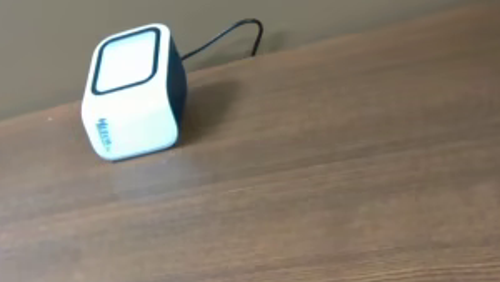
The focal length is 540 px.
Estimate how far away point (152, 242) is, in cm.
40.2
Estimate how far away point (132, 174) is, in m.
0.499
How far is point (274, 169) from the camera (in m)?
0.438
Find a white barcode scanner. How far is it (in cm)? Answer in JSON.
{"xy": [139, 84], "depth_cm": 51.2}
